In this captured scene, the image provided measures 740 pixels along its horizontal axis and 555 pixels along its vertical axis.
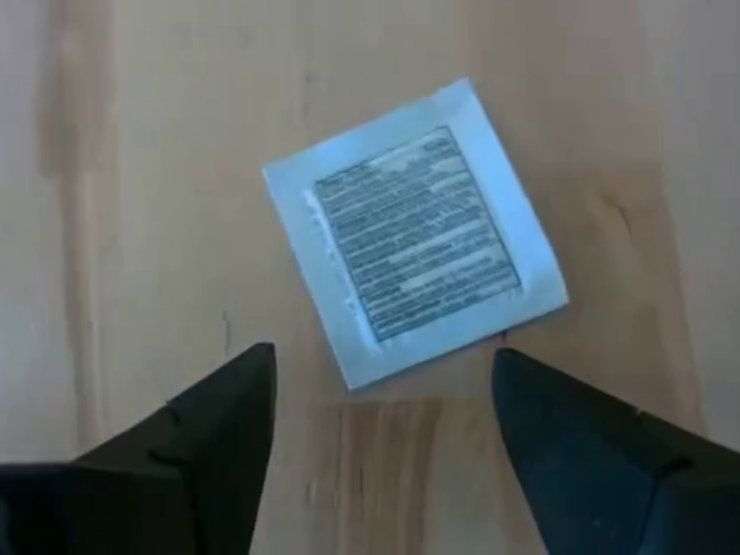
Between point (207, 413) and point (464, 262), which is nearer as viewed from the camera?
point (207, 413)

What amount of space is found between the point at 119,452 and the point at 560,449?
6.6cm

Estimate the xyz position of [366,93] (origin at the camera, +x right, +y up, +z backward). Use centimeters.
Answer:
(-0.1, 4.5, -12.1)

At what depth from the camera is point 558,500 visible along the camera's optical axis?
8.2 centimetres

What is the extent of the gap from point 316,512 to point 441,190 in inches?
3.12

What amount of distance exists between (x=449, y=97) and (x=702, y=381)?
8.3 cm

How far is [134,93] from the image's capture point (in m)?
0.13

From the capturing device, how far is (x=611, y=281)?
0.365ft

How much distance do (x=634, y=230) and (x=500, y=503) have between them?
0.07m

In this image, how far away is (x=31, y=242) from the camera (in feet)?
0.42

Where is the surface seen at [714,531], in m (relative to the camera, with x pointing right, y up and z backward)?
(0.036, -0.026, -0.053)

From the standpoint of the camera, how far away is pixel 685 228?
0.363 ft

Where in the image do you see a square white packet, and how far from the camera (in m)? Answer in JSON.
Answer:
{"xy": [417, 233], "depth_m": 0.116}

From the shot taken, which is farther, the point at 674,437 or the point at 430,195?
the point at 430,195

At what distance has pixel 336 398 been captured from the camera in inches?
4.53

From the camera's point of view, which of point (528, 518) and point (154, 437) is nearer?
point (154, 437)

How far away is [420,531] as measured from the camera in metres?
0.11

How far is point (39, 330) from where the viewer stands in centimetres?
12.4
